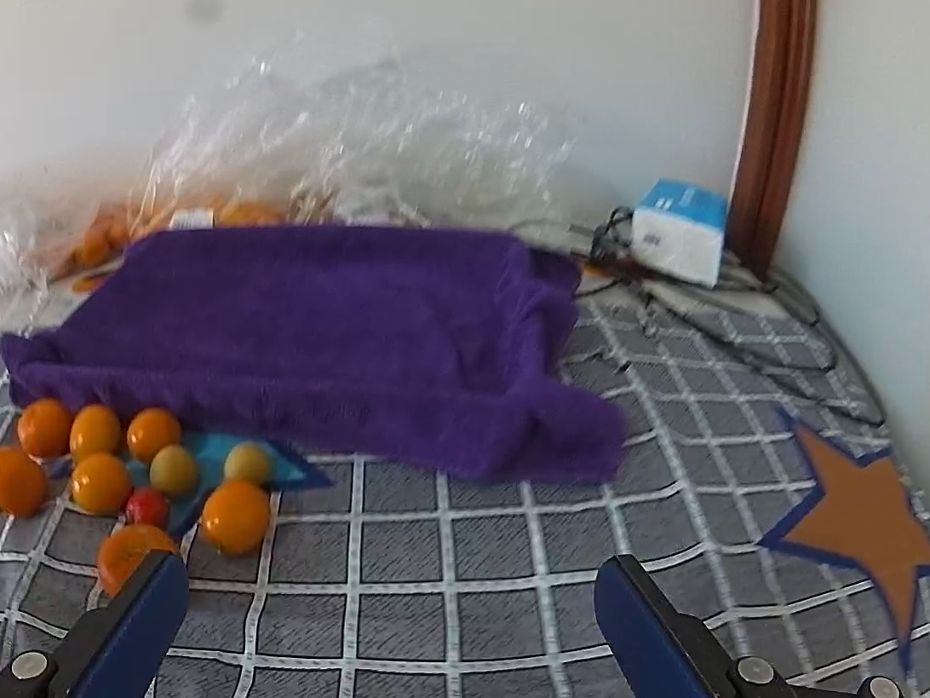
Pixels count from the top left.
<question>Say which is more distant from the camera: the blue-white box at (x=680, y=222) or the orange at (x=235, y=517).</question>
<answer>the blue-white box</answer>
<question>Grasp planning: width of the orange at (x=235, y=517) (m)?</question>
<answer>0.031 metres</answer>
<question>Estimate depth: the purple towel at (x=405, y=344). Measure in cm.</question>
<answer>34.6 centimetres</answer>
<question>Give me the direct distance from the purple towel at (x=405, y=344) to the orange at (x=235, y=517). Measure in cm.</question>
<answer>16.9 centimetres</answer>
